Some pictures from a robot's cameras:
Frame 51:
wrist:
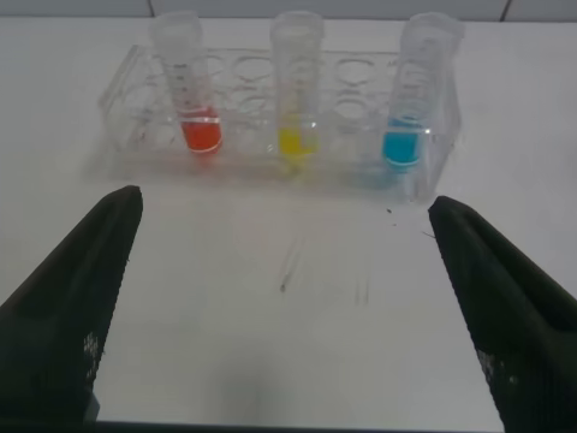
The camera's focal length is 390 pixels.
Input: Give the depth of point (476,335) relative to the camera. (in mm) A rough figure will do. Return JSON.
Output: {"estimate_mm": 101}
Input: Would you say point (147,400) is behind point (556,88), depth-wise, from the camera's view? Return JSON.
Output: {"estimate": false}
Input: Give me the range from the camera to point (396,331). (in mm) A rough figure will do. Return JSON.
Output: {"estimate_mm": 243}
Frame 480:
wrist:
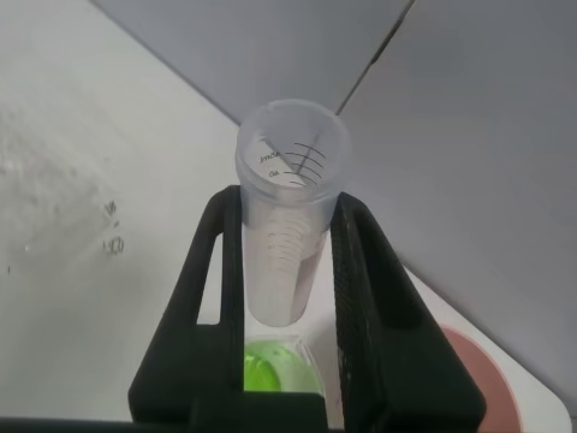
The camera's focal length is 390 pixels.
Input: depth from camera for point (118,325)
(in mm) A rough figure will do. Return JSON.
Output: {"estimate_mm": 333}
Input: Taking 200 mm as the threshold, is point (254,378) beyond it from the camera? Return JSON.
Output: {"estimate": true}
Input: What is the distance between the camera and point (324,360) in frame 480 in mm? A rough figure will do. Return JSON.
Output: {"estimate_mm": 374}
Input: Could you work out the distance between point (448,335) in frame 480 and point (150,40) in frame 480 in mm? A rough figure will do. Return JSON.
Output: {"estimate_mm": 440}
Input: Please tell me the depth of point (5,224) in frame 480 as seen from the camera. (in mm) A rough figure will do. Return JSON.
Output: {"estimate_mm": 336}
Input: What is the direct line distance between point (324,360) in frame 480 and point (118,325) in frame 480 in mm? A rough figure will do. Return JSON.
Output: {"estimate_mm": 194}
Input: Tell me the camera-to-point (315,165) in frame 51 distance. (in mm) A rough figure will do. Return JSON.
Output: {"estimate_mm": 320}
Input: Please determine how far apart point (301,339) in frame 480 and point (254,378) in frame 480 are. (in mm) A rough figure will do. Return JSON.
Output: {"estimate_mm": 59}
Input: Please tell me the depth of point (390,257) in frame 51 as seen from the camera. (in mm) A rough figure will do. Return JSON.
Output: {"estimate_mm": 274}
